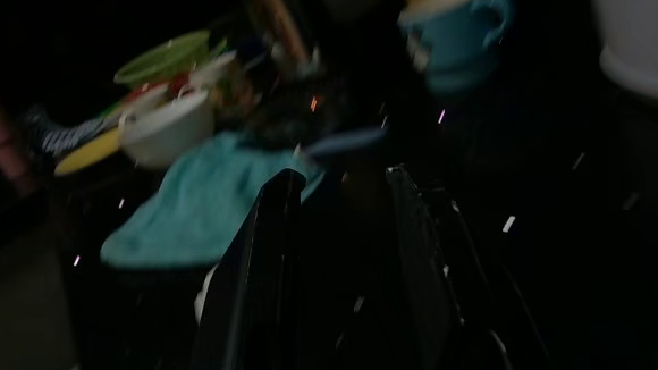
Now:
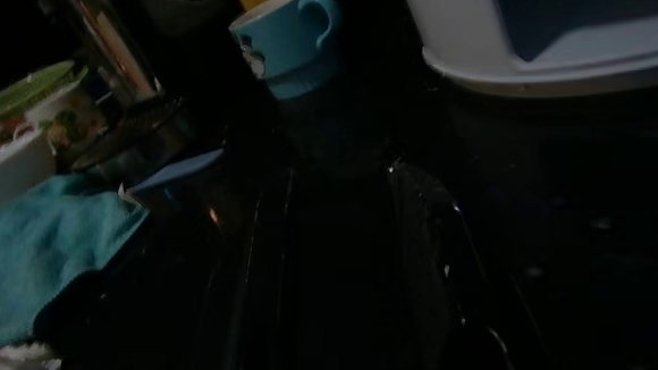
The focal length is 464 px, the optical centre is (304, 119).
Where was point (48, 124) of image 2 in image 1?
[210, 87]
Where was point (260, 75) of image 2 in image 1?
[423, 66]
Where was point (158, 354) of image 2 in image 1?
[369, 282]
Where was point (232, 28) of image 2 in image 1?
[401, 21]
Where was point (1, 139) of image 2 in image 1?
[168, 96]
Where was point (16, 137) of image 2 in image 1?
[180, 96]
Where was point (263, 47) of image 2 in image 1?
[432, 41]
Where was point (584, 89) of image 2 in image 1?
out of view
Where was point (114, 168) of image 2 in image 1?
[280, 132]
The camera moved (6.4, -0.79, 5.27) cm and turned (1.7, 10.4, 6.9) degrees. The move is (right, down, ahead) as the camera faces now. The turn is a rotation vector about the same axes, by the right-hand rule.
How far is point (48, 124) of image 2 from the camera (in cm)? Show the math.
Same point in image 1: (210, 87)
Lens distortion: small
Corrected for the turn = (210, 87) rotated by (-1.7, -10.4, -6.9) degrees = (116, 117)
Parallax in x = 116 - 48 = 68 px
Pixels from centre = 116 - 304 = -188 px
Depth = (focal length · move right - pixels from centre · move ahead) / parallax = (464 · 6.4 - (-188) · 5.27) / 68 = (2969.6 - (-990.76)) / 68 = 3960.36 / 68 = 58.2 cm
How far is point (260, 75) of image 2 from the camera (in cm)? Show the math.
Same point in image 1: (423, 66)
Lens distortion: small
Corrected for the turn = (423, 66) rotated by (-1.7, -10.4, -6.9) degrees = (330, 73)
Parallax in x = 330 - 260 = 70 px
Pixels from centre = 330 - 304 = 26 px
Depth = (focal length · move right - pixels from centre · move ahead) / parallax = (464 · 6.4 - 26 · 5.27) / 70 = (2969.6 - 137.02) / 70 = 2832.58 / 70 = 40.5 cm
